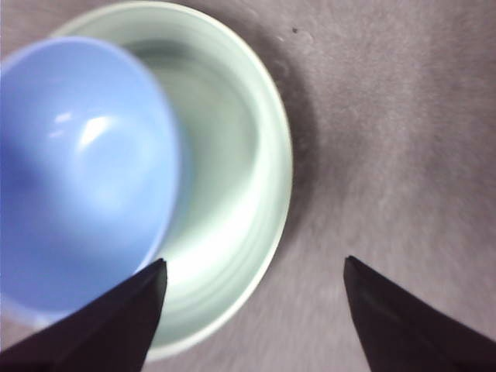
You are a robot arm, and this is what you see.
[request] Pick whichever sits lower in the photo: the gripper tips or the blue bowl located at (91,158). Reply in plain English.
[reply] The gripper tips are lower in the photo.
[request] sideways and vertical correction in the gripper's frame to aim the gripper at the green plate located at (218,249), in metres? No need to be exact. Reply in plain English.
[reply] The sideways and vertical offset from the gripper's axis to the green plate located at (218,249) is 0.02 m left and 0.04 m down.
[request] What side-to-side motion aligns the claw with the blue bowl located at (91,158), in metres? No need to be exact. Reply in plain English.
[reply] For the fingers to line up with the blue bowl located at (91,158), the hand should shift 0.11 m left.
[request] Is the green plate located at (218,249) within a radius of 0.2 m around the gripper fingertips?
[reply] Yes.
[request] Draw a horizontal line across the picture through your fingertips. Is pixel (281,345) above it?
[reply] No.
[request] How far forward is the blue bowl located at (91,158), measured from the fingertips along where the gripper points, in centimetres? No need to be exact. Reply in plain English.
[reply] For the fingertips to be even with the blue bowl located at (91,158), the arm must advance 12 cm.
